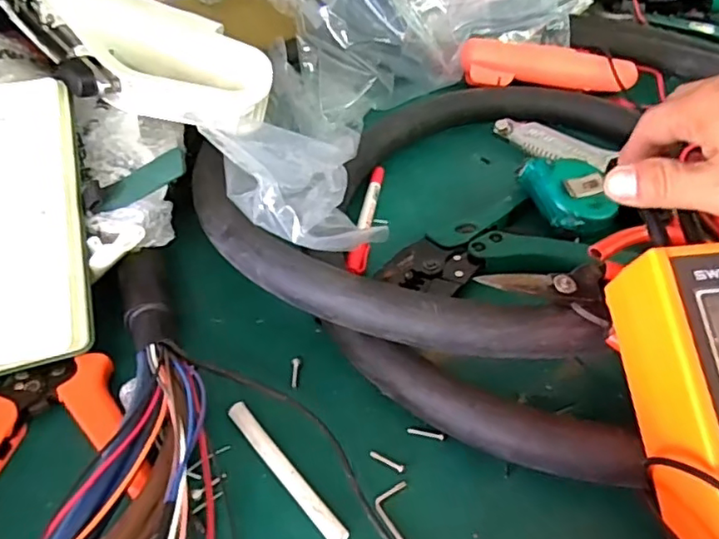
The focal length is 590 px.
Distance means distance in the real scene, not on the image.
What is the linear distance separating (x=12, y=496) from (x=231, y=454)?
127mm

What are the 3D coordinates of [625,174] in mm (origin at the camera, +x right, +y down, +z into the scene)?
(135, -48, 297)

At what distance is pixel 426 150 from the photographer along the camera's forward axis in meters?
0.57

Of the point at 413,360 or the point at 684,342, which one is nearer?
the point at 684,342

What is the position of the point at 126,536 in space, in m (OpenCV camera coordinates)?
(-0.103, 0.118, 0.263)

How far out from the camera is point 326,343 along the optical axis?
39.7 centimetres

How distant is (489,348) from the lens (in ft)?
1.11

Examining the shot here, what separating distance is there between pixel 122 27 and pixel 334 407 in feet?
1.08

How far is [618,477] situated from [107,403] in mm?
291

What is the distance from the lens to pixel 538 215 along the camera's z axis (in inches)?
18.64

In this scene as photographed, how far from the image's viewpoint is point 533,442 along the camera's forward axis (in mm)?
313

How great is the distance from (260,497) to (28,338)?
0.590 feet

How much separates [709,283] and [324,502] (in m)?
0.22

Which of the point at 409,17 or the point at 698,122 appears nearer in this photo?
the point at 698,122

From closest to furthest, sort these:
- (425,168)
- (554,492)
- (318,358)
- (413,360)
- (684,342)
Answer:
(684,342) → (554,492) → (413,360) → (318,358) → (425,168)

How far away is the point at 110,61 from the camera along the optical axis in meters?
0.43

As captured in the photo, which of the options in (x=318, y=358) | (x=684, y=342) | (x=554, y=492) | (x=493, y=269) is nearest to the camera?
(x=684, y=342)

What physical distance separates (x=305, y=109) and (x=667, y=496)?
441 mm

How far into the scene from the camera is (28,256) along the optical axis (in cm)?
38.2

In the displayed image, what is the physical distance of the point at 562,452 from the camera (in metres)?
0.31

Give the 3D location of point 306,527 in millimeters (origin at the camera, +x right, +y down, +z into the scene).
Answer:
(-28, 137, 312)

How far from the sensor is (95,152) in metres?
0.44

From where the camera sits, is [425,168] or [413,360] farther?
[425,168]
